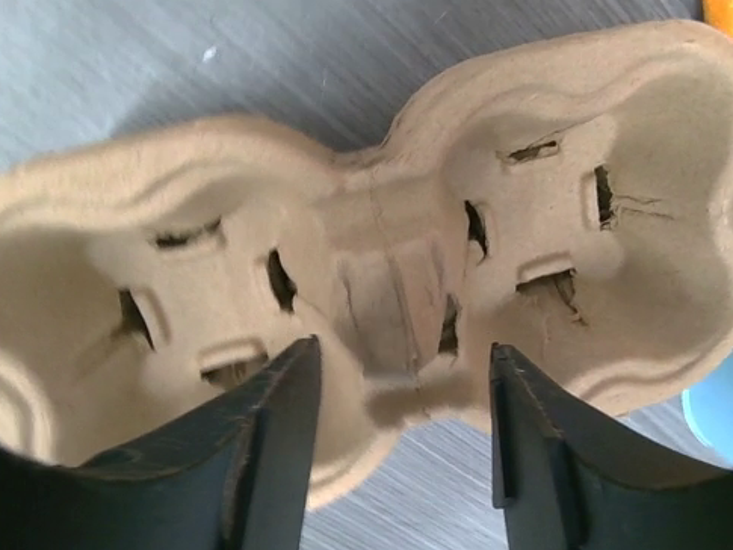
Which of the spot at (x=519, y=481) and the spot at (x=668, y=283) is the camera farther from?
Options: the spot at (x=519, y=481) | the spot at (x=668, y=283)
-> the spot at (x=668, y=283)
what is distance of the spot at (x=638, y=151) to the camera
Options: 356 mm | 168 mm
-> 168 mm
How much distance separates the camera from the spot at (x=635, y=345)?
Options: 175 mm | 348 mm | 44 mm | 88 mm
-> 175 mm
Give the depth of the spot at (x=117, y=432) relative to the camera.
Options: 116 mm | 173 mm | 78 mm
-> 173 mm
If you stretched a string from the spot at (x=519, y=481) straight to the spot at (x=720, y=227), how long would it be?
Options: 62 mm | 106 mm | 21 mm | 36 mm
-> 106 mm
What's the distance from my viewpoint to the spot at (x=720, y=227)?
Options: 82 mm | 161 mm
-> 161 mm
